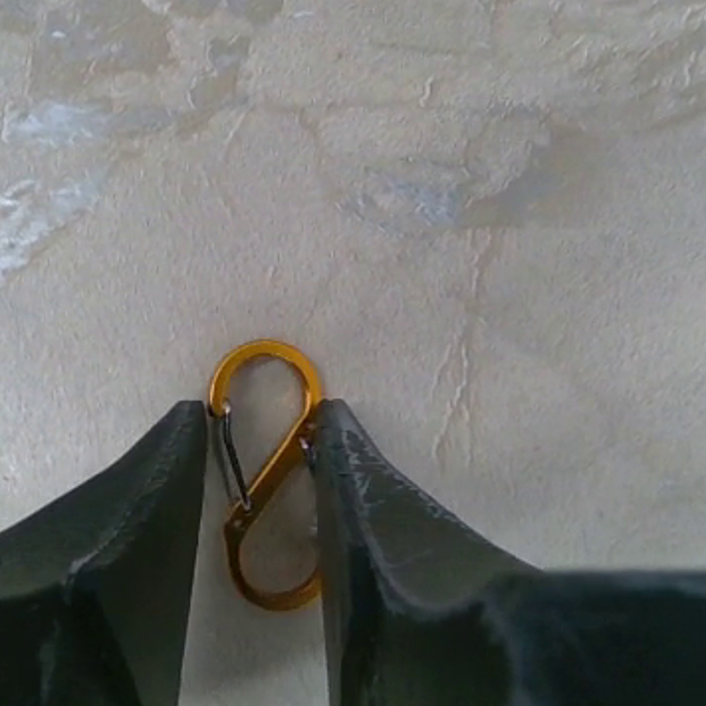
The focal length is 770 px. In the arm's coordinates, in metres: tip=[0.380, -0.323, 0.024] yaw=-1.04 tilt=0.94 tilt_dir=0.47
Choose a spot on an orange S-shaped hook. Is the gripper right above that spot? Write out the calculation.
Orange S-shaped hook: pixel (290, 455)
Spot straight below the gripper: (259, 416)
Offset right in the image ≈ 0.006 m
Offset up in the image ≈ -0.008 m
Image right, in the arm's axes = (cos(yaw), sin(yaw)) = (cos(-1.04), sin(-1.04)) = (0.506, -0.862)
Image up, in the arm's axes = (-sin(yaw), cos(yaw)) = (0.862, 0.506)
Move = offset right * image right + offset up * image up = 0.006 * (0.506, -0.862) + (-0.008) * (0.862, 0.506) = (-0.004, -0.009) m
Goal = tip + move = (0.380, -0.323) + (-0.004, -0.009) = (0.376, -0.332) m
Distance to move = sqrt((-0.004)^2 + (-0.009)^2) = 0.010 m
Lined up (within 0.02 m)? 0.010 < 0.02, so yes
